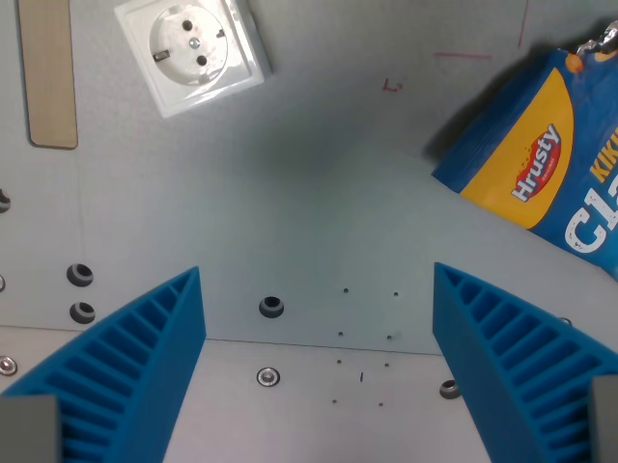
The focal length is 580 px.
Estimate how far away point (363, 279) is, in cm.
42.9
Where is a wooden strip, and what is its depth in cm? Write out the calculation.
Pixel: (49, 72)
Endpoints: (22, 76), (72, 72)
Apparent span = sqrt((72 - 22)^2 + (76 - 72)^2) = 50 px
True span: about 3.1 cm
Depth = focal length * true span / apparent span = 580 * 3.1 / 50 = 36.0 cm
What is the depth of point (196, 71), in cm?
33.8
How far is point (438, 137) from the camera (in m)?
0.385
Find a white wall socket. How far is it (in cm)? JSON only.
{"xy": [193, 49], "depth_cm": 33.5}
